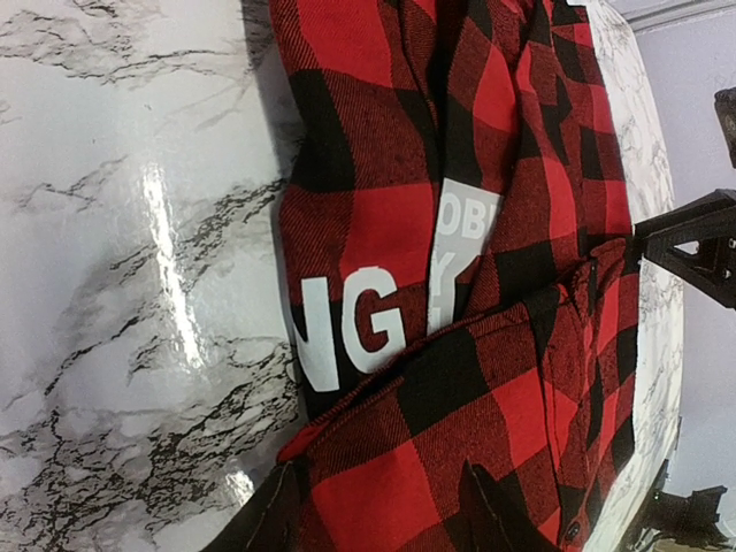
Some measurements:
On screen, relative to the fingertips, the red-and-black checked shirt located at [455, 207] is higher.
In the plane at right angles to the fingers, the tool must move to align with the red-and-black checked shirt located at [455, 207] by 3.0cm right and 5.3cm up.
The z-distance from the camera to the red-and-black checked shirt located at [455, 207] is 14.5cm.
